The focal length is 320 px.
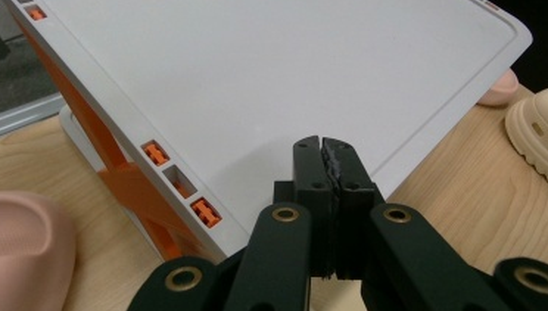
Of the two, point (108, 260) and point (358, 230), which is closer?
point (358, 230)

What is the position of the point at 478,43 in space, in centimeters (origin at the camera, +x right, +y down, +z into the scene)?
(12.0, -6.6, 18.3)

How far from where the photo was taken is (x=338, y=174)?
85 mm

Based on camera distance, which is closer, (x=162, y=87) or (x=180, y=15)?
(x=162, y=87)

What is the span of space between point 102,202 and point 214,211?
0.209 m

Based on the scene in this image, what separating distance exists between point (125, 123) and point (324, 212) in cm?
7.4

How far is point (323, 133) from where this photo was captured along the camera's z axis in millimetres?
121

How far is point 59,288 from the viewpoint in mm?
211

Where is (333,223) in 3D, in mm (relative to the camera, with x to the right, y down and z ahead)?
(15, 17, 80)

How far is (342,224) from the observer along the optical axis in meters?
0.079

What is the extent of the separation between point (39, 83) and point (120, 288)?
1.171m

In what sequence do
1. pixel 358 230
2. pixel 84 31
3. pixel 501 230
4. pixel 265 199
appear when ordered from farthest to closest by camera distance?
1. pixel 501 230
2. pixel 84 31
3. pixel 265 199
4. pixel 358 230

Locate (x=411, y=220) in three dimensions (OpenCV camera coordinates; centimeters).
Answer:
(3.1, 1.4, 6.9)

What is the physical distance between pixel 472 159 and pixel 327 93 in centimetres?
31.3

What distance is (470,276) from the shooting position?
0.052m

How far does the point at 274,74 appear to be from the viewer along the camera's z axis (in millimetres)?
139

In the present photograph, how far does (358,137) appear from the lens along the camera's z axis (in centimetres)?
12.6

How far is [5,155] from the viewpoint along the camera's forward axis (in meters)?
0.277

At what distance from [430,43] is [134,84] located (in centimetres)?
15.3

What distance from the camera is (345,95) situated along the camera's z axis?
0.139 metres

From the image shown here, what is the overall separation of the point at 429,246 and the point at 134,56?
0.124m

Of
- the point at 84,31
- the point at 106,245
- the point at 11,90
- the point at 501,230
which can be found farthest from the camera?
the point at 11,90

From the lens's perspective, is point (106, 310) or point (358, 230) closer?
point (358, 230)
